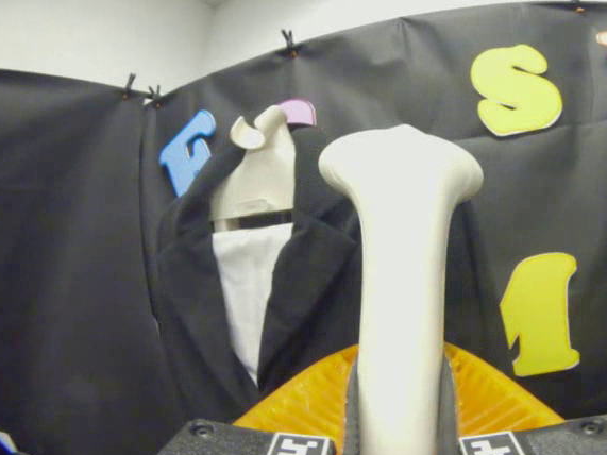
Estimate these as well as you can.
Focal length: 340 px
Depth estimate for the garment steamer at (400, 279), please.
11.6cm
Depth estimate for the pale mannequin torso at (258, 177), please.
37.7cm
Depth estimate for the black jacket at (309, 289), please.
28.9cm
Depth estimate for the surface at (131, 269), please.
98.2cm
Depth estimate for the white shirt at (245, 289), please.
35.3cm
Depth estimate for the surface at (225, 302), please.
37.0cm
